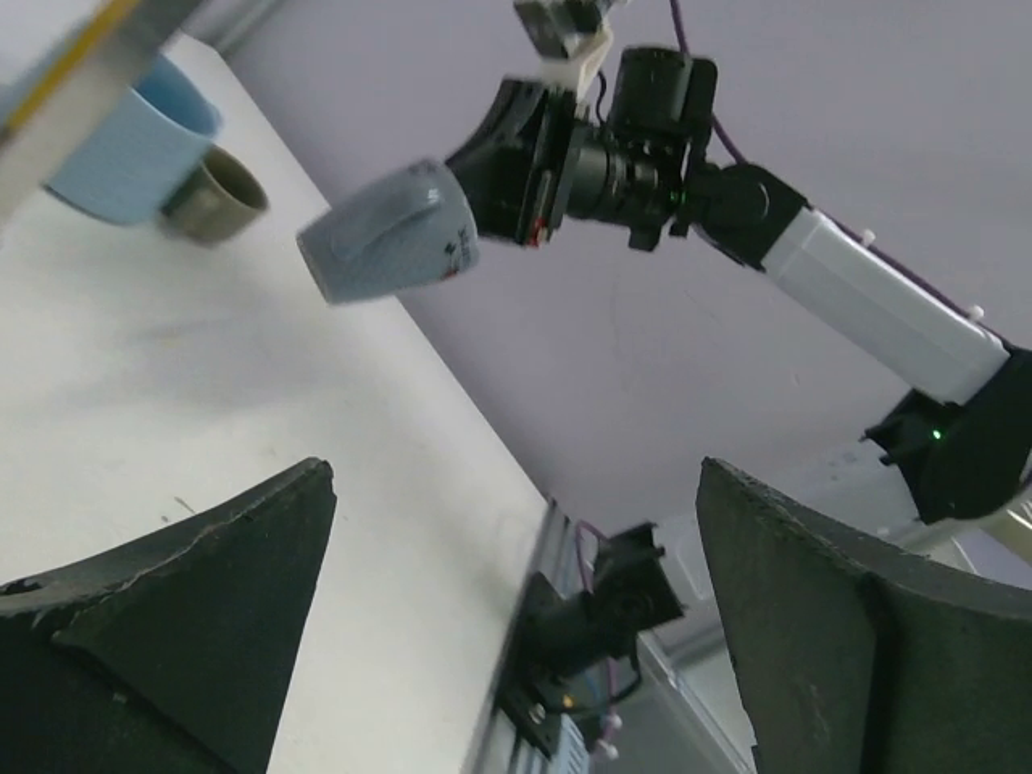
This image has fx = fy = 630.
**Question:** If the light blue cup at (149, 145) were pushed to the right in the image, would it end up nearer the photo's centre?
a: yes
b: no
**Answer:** a

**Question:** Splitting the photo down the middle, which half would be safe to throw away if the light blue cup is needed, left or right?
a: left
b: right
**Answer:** b

